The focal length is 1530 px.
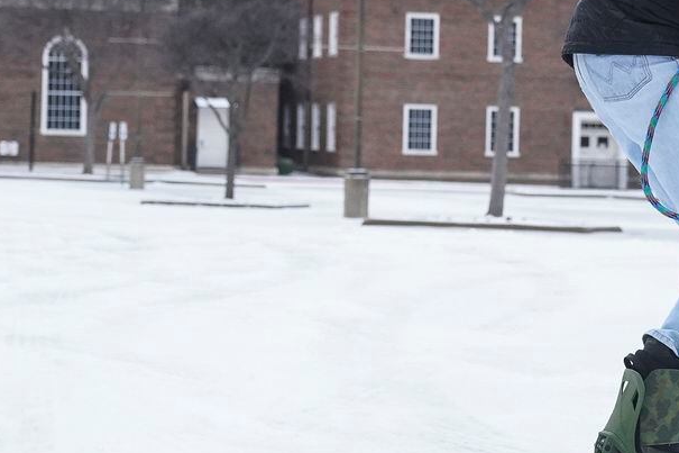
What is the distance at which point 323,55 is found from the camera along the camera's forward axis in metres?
52.6

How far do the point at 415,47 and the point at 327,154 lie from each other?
5.31m

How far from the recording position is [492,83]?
164 feet

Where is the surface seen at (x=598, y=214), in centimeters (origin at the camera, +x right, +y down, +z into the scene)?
(487, -23, 2863)

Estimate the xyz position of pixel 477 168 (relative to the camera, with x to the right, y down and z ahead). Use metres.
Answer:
(4.55, -1.92, 50.34)

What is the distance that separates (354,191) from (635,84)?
65.3 ft

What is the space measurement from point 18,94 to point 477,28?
15.4m

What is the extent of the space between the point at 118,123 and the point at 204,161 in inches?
133

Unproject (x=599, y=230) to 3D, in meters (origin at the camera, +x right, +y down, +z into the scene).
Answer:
(3.66, 0.07, 21.43)

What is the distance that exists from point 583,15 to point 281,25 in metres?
35.3

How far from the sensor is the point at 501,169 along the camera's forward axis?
24136mm

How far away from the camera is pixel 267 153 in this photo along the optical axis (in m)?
51.1

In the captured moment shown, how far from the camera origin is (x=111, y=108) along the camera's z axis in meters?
51.6

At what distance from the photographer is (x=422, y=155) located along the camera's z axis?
164 feet

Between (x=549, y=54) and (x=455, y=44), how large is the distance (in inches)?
123

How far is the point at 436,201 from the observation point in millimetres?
31733

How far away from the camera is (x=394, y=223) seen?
72.3ft

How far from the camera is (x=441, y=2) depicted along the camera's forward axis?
162ft
